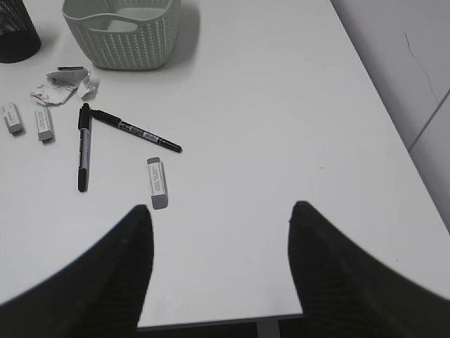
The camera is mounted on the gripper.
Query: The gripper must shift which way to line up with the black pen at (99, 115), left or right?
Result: Left
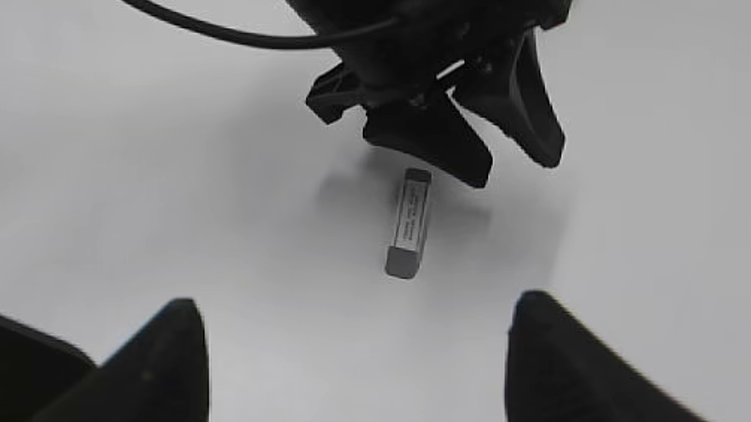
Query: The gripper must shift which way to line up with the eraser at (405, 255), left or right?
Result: Right
